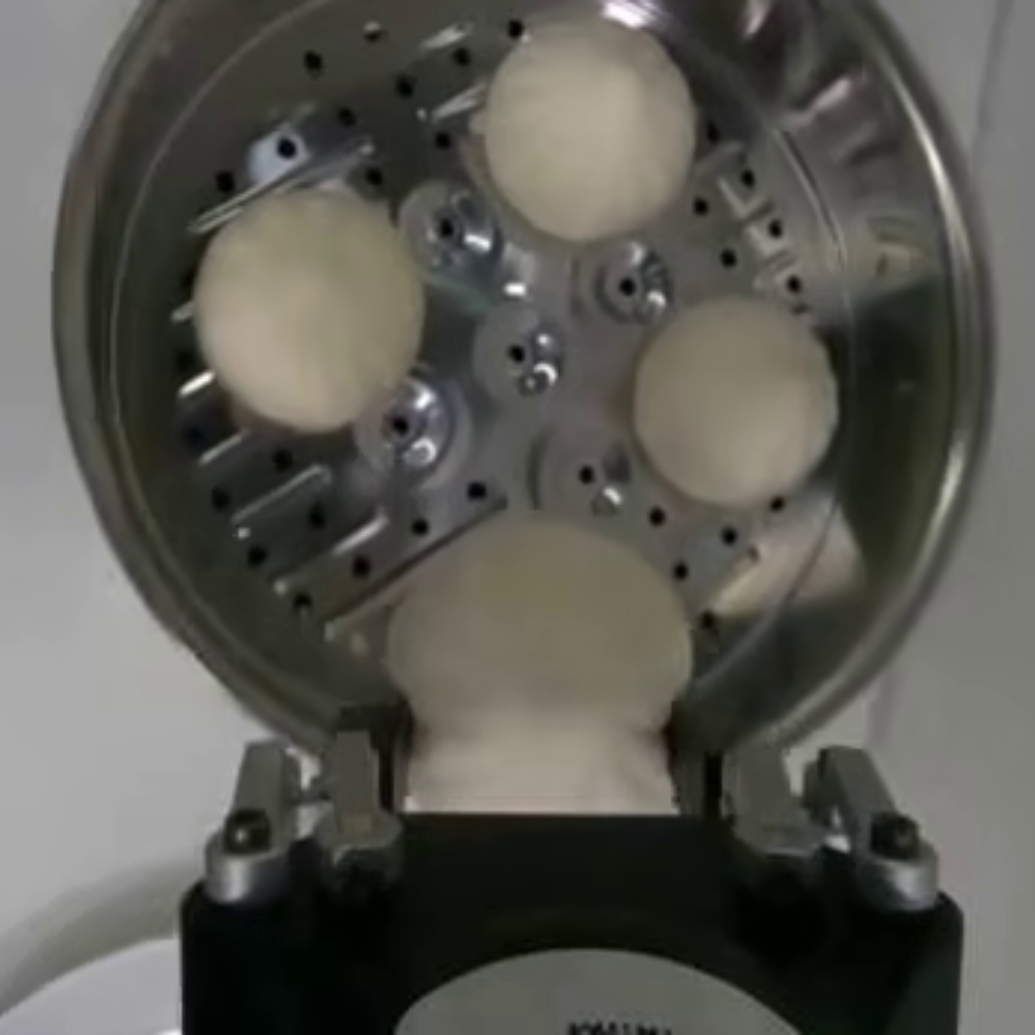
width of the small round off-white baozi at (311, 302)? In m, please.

0.073 m.

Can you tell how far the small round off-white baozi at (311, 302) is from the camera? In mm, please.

306 mm.

